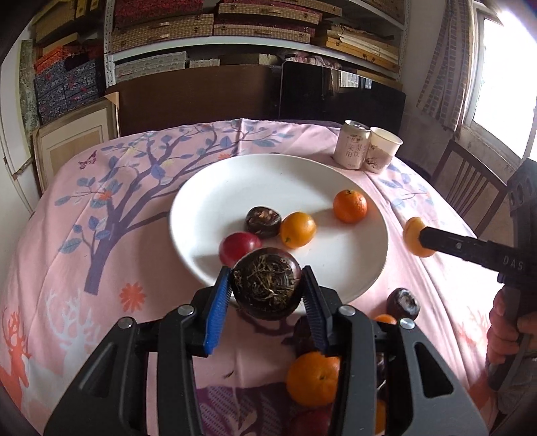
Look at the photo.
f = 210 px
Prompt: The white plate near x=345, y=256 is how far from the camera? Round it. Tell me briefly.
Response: The white plate near x=345, y=256 has a depth from the camera of 9 in.

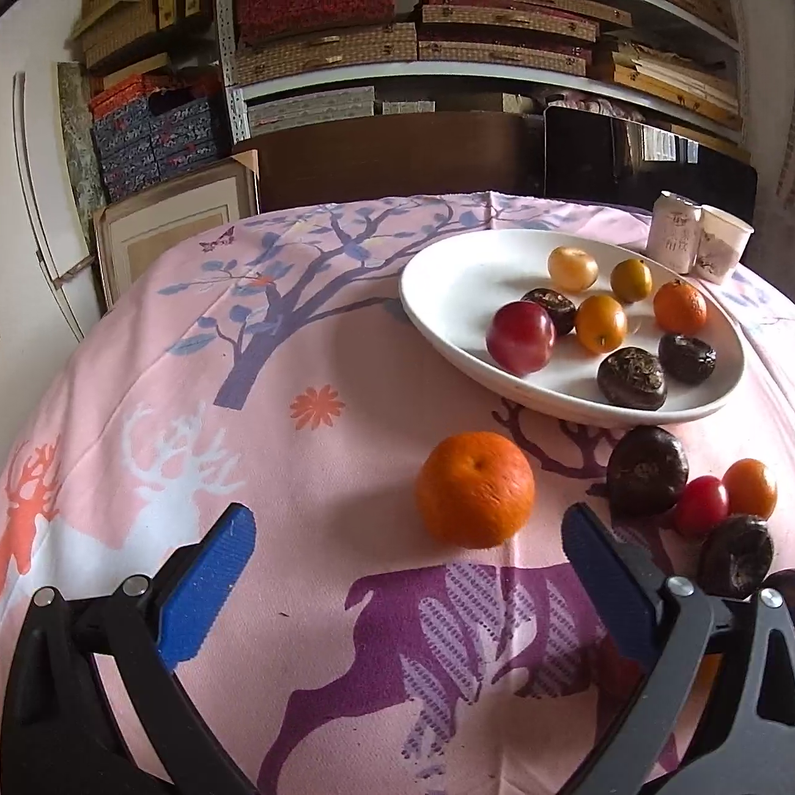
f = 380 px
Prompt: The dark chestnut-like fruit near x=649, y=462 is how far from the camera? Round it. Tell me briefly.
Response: The dark chestnut-like fruit near x=649, y=462 has a depth from the camera of 6 in.

